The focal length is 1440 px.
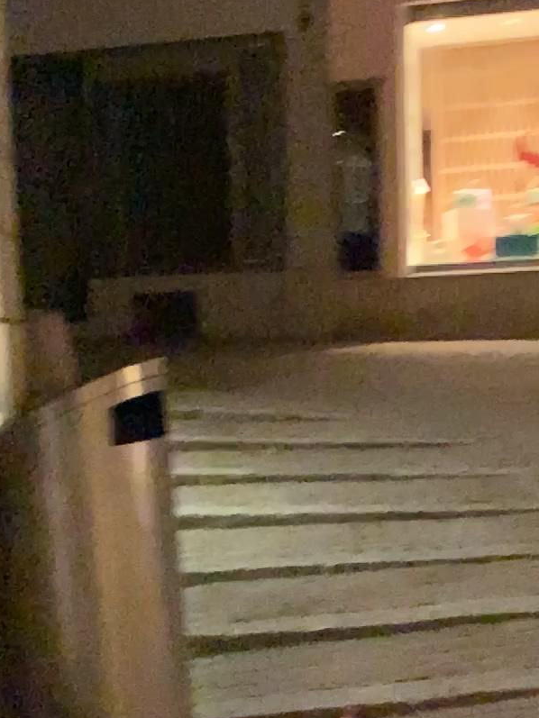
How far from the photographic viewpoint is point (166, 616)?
3.70 m

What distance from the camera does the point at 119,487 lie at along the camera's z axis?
3544mm

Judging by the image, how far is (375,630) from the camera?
4.86m

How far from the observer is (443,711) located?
4.21 meters
